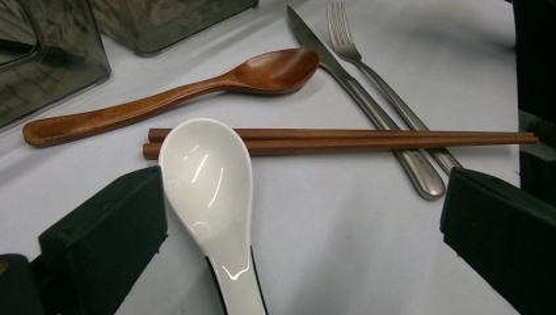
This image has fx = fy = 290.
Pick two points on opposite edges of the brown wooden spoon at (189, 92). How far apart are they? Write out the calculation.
True size: about 17.9 cm
Edges: (22, 130), (318, 63)
Apparent size = sqrt((318 - 22)^2 + (130 - 63)^2) = 303 px
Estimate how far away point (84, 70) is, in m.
0.169
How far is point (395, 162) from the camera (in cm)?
17.9
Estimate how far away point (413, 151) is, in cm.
18.0
